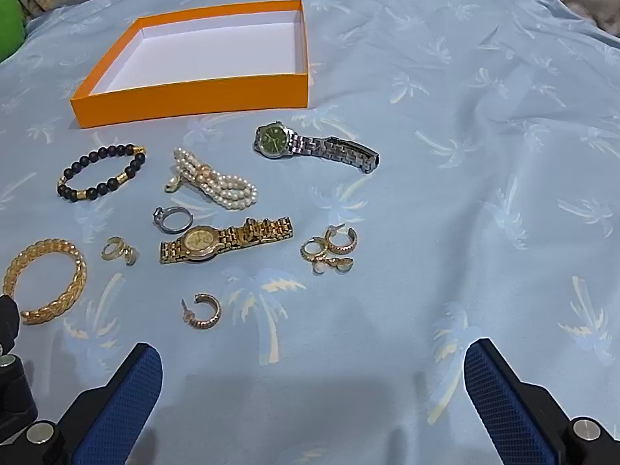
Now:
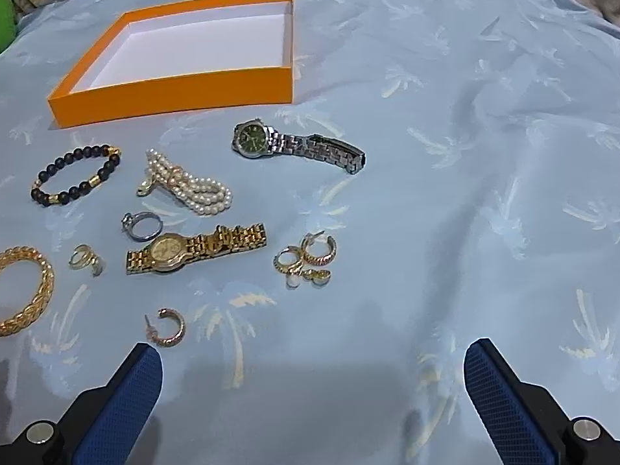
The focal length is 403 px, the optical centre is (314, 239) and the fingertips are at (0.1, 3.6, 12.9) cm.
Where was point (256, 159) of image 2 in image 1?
[277, 159]
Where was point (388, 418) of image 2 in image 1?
[408, 389]
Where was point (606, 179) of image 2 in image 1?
[598, 180]
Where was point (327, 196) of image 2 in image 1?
[346, 192]
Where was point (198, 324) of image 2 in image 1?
[233, 307]
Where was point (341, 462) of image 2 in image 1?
[369, 429]
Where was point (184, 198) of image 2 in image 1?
[212, 194]
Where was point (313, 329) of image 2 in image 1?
[339, 311]
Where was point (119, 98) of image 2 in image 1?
[139, 100]
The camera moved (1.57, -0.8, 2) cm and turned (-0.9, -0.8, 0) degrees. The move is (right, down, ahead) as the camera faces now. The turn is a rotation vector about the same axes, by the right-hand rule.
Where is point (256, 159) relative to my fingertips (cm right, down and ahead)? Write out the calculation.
Same point in image 1: (277, 159)
Lens distortion: small
With the camera's turn undone = (277, 159) rotated by (0.9, 0.8, 0) degrees = (283, 152)
Shift in x = 283 - 256 = 27 px
Pixels from centre = 283 - 314 = -31 px
Depth = (focal length * move right - pixels from centre * move ahead) / shift = (403 * 1.57 - (-31) * 2) / 27 = (632.71 - (-62)) / 27 = 694.71 / 27 = 25.7 cm
Right of the camera = (x - centre x) * depth / focal length = (256 - 314) * 25.7 / 403 = -3.7 cm
Down from the camera = (y - centre y) * depth / focal length = (159 - 239) * 25.7 / 403 = -5.1 cm
Offset = (right, down, depth) - fingertips = (-3.7, -5.1, 25.7) - (0.1, 3.6, 12.9) = (-3.8, -8.7, 12.8) cm
Between the fingers? no
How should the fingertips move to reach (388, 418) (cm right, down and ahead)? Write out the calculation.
Same point in image 1: (408, 389)
Lens distortion: too large to triangulate
Depth by eye ≈ 14.6 cm
Right of the camera ≈ 2.9 cm
Down from the camera ≈ 7.1 cm
Offset = (right, down, depth) - fingertips = (2.9, 7.1, 14.6) - (0.1, 3.6, 12.9) = (2.8, 3.5, 1.7) cm
Between the fingers? no
